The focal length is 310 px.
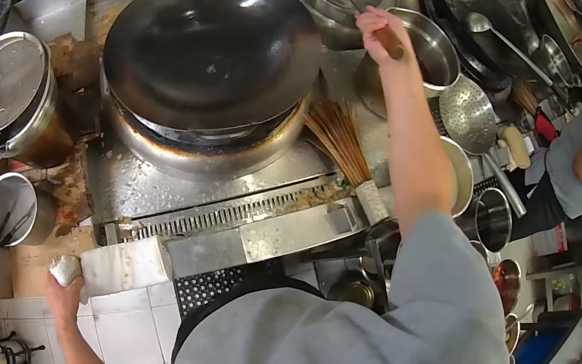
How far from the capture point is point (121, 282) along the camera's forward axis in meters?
0.515

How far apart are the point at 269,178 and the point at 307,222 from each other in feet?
0.504

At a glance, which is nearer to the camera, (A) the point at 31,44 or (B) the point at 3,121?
(B) the point at 3,121

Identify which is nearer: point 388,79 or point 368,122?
point 388,79

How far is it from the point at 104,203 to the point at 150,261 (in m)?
0.216

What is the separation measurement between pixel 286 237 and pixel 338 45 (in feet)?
1.816

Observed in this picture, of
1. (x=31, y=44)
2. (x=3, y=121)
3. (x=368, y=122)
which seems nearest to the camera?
(x=3, y=121)

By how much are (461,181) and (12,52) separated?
1057mm

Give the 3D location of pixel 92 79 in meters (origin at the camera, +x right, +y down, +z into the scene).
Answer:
(-0.496, -0.266, 0.640)

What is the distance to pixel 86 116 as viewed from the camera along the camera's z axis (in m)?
0.620

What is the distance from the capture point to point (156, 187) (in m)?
0.666

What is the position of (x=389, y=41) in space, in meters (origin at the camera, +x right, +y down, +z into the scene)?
(0.150, -0.187, 0.387)

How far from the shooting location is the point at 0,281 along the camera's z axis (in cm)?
43.2

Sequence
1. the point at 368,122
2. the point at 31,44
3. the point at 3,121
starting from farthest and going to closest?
1. the point at 368,122
2. the point at 31,44
3. the point at 3,121

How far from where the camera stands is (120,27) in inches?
19.95

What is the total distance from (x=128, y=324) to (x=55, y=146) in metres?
0.907

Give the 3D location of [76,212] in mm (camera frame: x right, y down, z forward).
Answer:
(-445, 74, 537)

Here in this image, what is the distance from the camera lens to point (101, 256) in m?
0.512

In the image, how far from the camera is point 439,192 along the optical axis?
375mm

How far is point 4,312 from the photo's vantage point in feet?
3.019

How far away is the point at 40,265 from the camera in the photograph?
479mm

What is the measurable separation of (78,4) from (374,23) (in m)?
0.868
